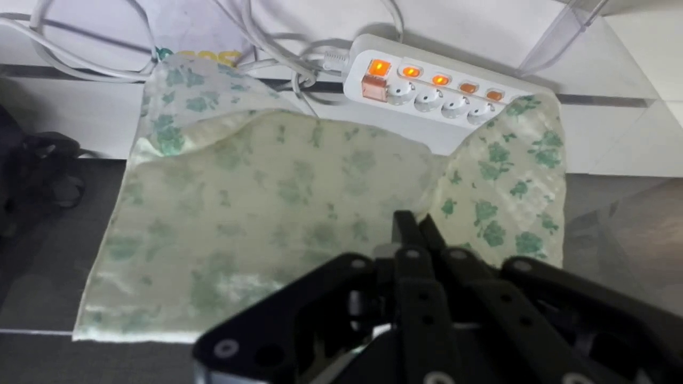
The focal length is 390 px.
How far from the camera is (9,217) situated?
0.599 metres

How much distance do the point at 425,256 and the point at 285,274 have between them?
68mm

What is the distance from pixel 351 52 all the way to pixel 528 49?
9.49 inches

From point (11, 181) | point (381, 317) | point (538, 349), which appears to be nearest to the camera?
point (538, 349)

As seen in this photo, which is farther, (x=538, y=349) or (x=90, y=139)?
(x=90, y=139)

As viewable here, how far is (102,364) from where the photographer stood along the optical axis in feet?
1.748

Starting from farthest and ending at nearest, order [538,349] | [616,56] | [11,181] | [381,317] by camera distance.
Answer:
1. [11,181]
2. [616,56]
3. [381,317]
4. [538,349]

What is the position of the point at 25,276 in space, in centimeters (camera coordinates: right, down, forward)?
(-47.6, 12.4, 58.6)

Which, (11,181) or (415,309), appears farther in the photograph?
(11,181)

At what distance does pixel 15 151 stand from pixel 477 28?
2.217 ft

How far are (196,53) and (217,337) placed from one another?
1.550 ft

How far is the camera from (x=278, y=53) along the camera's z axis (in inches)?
19.20

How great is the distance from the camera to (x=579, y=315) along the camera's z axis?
0.105 m

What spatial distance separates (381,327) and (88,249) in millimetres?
627

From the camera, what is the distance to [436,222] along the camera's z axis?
0.167 meters

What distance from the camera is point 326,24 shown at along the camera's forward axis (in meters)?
0.475

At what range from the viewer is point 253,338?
0.289ft

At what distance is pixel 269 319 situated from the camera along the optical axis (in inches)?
3.72

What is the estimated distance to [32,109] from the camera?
55.3 cm

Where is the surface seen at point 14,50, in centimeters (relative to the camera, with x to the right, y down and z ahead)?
(-40.4, -17.6, 48.1)

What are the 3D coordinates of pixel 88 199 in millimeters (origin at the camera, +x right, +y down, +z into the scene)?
(-409, 9, 629)

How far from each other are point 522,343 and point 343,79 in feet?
1.556

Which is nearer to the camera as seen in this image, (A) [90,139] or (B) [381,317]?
(B) [381,317]
